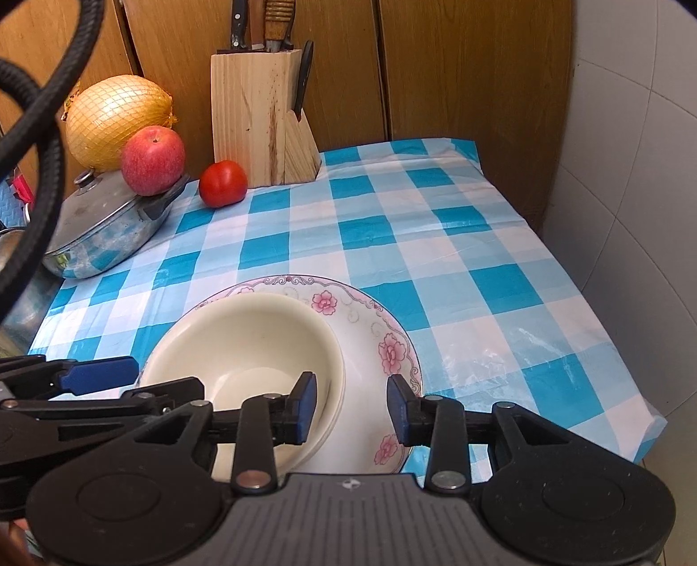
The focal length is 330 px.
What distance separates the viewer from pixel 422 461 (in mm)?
186

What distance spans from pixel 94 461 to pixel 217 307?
156mm

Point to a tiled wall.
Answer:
(637, 195)

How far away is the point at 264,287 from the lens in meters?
0.243

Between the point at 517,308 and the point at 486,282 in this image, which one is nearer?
the point at 517,308

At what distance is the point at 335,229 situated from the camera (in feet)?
1.236

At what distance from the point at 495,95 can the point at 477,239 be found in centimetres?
35.1

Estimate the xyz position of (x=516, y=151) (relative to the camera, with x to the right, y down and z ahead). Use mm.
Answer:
(335, -270, 571)

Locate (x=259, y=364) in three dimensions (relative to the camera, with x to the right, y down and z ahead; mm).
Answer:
(-58, 53, 206)

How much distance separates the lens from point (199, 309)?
0.649ft

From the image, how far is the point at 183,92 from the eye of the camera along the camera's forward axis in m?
0.428

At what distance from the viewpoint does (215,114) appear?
1.324 ft

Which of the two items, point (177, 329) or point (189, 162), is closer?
point (177, 329)

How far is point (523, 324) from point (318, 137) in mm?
444

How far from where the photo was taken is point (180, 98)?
0.433m

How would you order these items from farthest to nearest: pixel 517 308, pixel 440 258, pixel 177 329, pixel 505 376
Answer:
pixel 440 258 > pixel 517 308 > pixel 505 376 > pixel 177 329

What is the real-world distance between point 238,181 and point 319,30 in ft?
0.881

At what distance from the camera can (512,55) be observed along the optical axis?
1.409 feet

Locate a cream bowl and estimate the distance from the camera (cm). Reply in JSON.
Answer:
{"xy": [241, 333], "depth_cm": 20.3}
